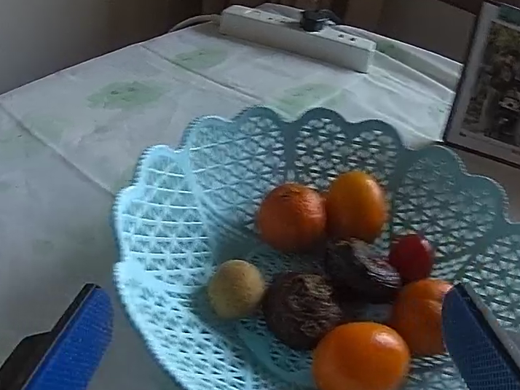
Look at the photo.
Which way must the small yellow fruit seen at (234,289) move to reach the light blue lattice basket seen at (475,201), left or right?
(a) left (b) right
(b) right
The small yellow fruit seen at (234,289) is where the red tomato seen at (410,255) has to end up. Which way does it move, left or right?
(a) right (b) left
(b) left
Seen from the wrist camera, is moving the white power strip toward the red tomato seen at (410,255) a move to the right or to the left?
(a) left (b) right
(b) right
Is the gripper opening of 40 millimetres too narrow to fit around the small yellow fruit seen at (234,289)?
(a) Yes (b) No
(b) No
In the image, should the red tomato seen at (410,255) move up or down to reach the white power strip?
(a) up (b) down
(a) up
Which is it for the white power strip to reach the light blue lattice basket seen at (475,201): farther from the camera, or closer to it?
(a) farther (b) closer
(b) closer
